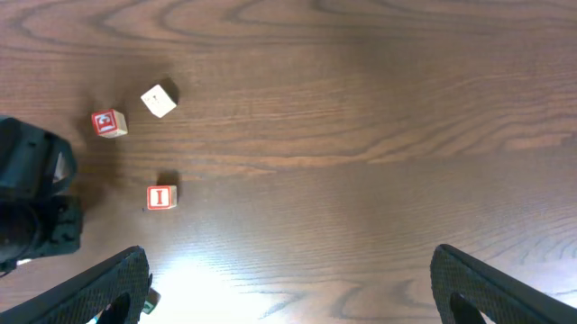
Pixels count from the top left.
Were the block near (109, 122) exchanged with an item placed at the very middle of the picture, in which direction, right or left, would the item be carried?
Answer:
left
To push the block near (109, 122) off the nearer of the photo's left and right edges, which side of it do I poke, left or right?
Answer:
right
